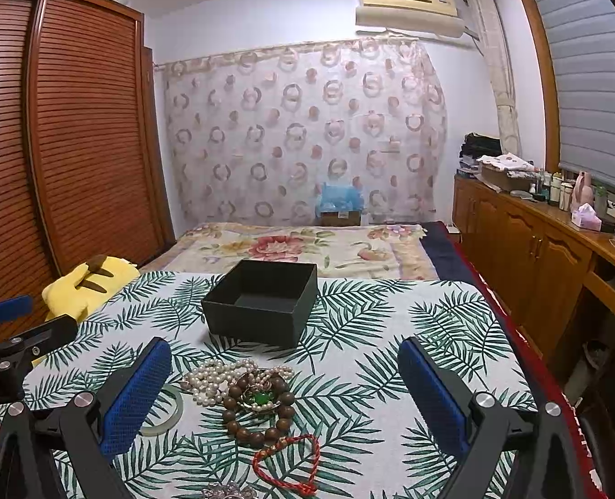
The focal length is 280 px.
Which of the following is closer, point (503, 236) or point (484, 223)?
point (503, 236)

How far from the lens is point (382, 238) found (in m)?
1.398

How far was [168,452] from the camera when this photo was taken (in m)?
0.189

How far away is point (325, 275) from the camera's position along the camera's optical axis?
1088 mm

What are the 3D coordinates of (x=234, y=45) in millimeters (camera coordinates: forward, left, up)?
(1798, 552, 1704)

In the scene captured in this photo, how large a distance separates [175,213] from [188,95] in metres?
1.085

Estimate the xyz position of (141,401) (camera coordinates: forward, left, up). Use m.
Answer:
(0.076, 0.058, -0.054)

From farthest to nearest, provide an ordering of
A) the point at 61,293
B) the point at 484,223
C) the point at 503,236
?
the point at 484,223
the point at 503,236
the point at 61,293

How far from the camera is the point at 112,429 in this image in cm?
5.4

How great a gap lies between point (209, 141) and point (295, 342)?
219.2 cm

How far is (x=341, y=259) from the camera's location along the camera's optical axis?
123.0 centimetres

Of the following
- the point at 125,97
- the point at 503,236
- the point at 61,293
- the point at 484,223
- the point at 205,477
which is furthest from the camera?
the point at 484,223

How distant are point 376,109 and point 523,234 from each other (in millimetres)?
1397

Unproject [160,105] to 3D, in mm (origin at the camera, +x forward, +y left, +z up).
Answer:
(1966, 1246, 1289)

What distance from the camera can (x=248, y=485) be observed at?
0.515ft

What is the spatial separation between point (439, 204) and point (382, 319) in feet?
6.913

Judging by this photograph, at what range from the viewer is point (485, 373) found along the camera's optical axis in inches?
10.14

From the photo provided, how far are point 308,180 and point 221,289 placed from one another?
192.3cm

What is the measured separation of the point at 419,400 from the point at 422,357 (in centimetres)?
1.6

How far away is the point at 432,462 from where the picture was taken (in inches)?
6.84

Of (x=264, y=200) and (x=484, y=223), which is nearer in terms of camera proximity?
(x=484, y=223)

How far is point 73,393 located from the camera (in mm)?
229

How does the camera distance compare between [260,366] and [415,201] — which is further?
[415,201]
